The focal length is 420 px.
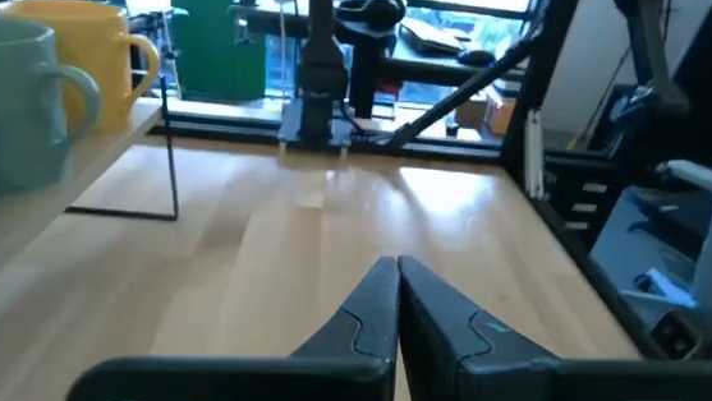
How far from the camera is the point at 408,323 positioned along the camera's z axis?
0.283ft

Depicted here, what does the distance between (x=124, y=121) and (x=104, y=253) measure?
0.160 metres

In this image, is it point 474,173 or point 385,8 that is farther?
point 385,8

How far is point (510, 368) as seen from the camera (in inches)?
1.78

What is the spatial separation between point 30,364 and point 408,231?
41.4 cm

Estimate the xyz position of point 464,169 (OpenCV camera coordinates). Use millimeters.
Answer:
(198, -57, 755)

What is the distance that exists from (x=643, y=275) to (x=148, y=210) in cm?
207.2

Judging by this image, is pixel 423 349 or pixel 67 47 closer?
pixel 423 349

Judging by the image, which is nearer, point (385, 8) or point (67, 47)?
point (67, 47)

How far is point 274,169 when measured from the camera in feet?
2.180

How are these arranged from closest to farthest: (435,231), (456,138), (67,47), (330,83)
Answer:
(67,47) < (435,231) < (330,83) < (456,138)

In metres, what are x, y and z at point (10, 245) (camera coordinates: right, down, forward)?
(-0.201, 0.026, 0.237)

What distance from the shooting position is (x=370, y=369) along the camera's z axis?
3.5cm

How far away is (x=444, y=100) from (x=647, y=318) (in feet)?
1.435

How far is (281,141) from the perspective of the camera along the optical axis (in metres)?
0.720

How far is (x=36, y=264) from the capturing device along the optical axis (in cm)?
42.2

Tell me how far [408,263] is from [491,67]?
669mm

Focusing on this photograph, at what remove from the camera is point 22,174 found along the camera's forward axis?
268 millimetres

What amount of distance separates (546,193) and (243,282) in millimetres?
619

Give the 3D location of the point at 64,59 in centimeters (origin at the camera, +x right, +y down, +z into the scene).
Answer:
(-22.7, -11.0, 31.9)

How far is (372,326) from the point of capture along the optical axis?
0.220ft

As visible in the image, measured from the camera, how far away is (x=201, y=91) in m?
3.292

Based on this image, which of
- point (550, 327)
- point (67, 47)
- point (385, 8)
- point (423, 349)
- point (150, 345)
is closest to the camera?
point (423, 349)
